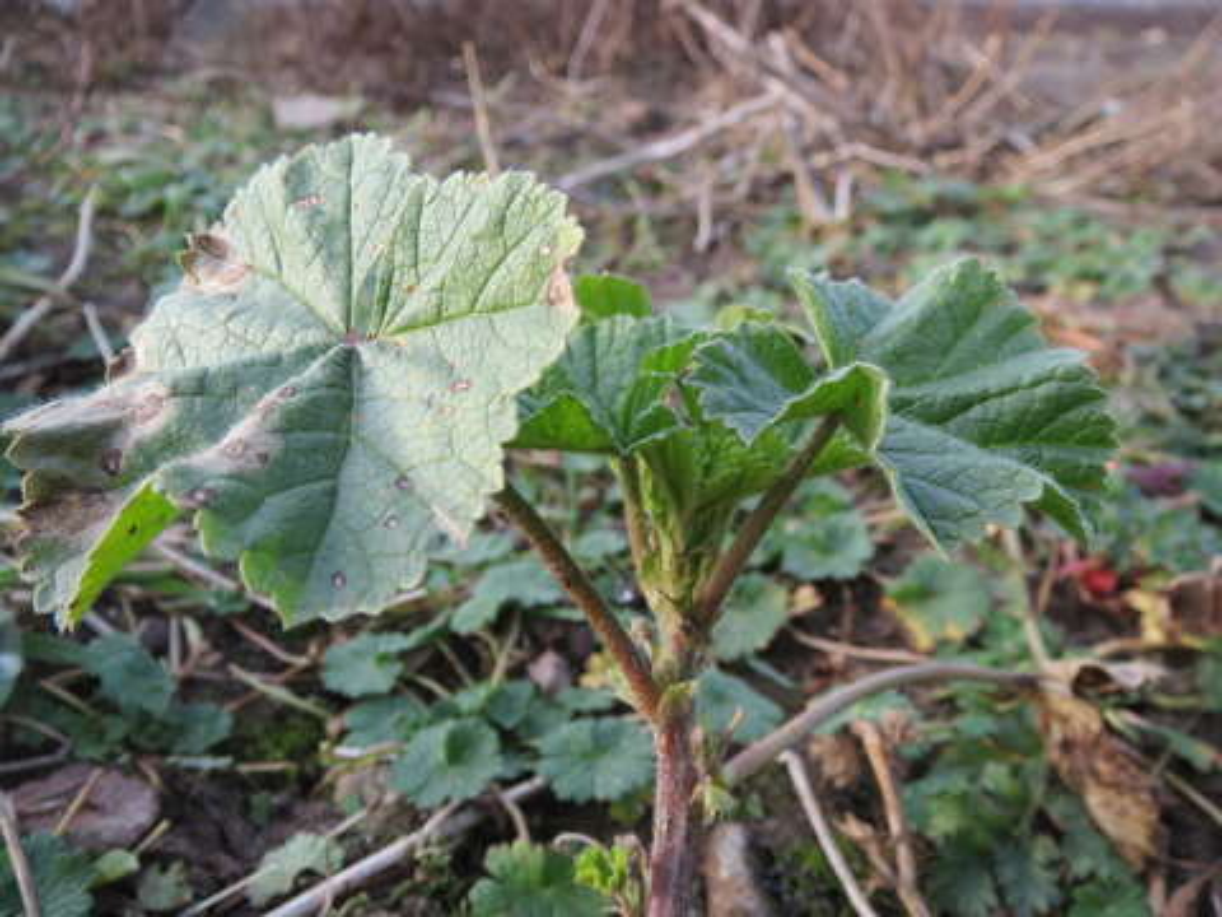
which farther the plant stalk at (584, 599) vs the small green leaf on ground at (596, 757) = the small green leaf on ground
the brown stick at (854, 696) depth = 363 millimeters
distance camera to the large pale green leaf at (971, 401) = 314 millimeters
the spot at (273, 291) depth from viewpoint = 304 millimeters
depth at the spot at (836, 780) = 389 millimeters
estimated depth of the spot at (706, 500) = 313 millimeters
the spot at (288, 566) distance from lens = 268 millimeters
